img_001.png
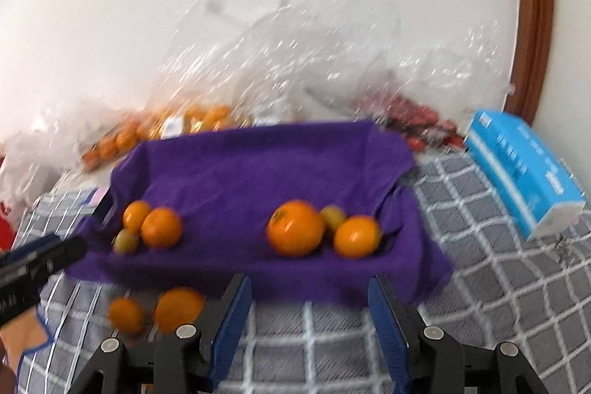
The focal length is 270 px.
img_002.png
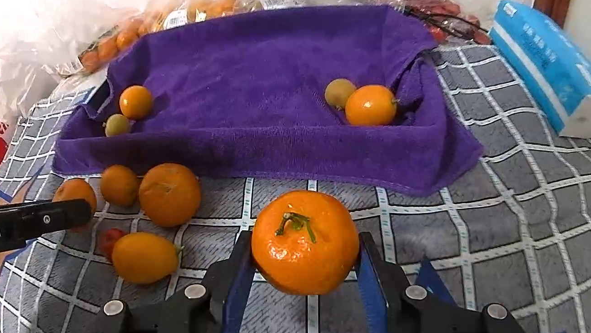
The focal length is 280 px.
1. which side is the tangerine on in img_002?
Left
